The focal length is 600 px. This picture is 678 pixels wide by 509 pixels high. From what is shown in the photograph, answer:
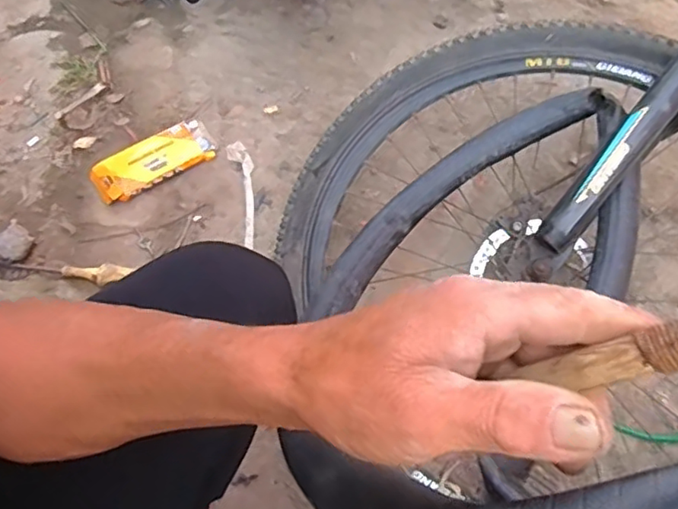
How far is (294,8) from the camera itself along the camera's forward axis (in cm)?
108.1

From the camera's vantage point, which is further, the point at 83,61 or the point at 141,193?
the point at 83,61

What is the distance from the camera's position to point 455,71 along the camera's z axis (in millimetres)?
773

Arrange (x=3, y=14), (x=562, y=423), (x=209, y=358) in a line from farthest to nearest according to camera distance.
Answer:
(x=3, y=14), (x=209, y=358), (x=562, y=423)

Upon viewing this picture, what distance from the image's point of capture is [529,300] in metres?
0.22

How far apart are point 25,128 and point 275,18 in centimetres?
46.0

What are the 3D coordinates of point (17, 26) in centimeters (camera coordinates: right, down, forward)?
(-59.2, -42.0, 110.9)

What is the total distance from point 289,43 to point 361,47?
12.5 cm

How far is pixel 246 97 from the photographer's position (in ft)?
3.25

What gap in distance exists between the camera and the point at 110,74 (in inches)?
39.97

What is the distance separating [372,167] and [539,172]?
0.796 feet

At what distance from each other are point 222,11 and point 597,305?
1.02m

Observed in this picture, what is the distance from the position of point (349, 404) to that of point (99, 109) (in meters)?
0.91

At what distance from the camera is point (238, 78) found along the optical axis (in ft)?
3.30

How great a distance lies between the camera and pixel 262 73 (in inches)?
39.82

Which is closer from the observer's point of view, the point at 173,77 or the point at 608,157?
the point at 608,157

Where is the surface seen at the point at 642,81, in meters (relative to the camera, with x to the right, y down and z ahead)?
(0.366, -0.209, 0.723)

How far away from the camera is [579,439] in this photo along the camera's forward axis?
191mm

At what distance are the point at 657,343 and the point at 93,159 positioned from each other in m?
0.91

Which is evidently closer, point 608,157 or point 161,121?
point 608,157

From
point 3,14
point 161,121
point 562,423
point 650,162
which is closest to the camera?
point 562,423

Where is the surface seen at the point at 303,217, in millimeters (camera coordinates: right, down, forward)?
(-45, -47, 771)

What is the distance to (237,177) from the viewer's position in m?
0.93
